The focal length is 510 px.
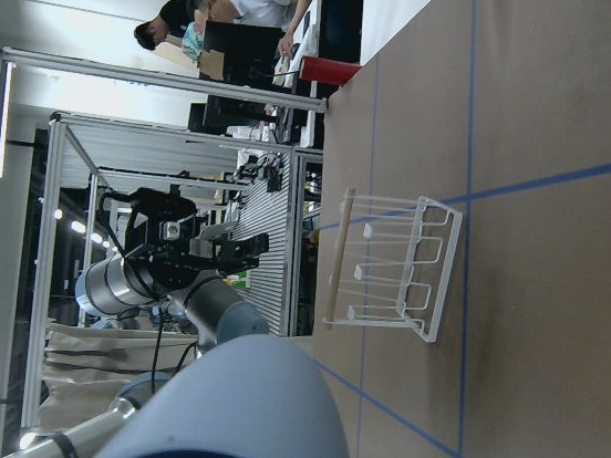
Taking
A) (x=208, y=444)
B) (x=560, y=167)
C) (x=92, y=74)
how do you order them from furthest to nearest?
(x=92, y=74) → (x=560, y=167) → (x=208, y=444)

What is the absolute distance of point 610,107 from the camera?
0.545 metres

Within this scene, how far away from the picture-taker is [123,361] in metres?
1.877

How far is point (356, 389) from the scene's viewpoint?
117.6 centimetres

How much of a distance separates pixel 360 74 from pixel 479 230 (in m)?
0.692

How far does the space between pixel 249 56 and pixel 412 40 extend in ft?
4.553

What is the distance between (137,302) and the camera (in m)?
0.668

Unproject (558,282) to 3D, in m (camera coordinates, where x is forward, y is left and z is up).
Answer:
(0.596, -0.296, -0.063)

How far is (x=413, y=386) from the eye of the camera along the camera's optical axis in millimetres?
922

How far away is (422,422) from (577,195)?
1.613 feet

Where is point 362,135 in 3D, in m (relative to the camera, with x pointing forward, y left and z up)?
(1.268, -0.141, 0.232)

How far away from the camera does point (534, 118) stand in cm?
66.0

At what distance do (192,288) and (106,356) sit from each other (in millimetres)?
1332

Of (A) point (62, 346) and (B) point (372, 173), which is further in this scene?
(A) point (62, 346)

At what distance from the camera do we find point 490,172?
74.1 centimetres

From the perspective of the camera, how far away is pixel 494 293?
713 mm

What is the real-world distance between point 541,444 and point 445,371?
22.5cm

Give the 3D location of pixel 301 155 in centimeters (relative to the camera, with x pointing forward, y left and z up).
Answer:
(214.1, 1.6, 30.9)

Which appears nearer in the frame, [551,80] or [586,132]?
[586,132]

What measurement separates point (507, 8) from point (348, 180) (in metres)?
0.664

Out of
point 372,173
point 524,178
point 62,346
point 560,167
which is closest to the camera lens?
point 560,167

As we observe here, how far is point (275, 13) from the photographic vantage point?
276.1 cm

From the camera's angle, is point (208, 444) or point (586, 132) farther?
point (586, 132)
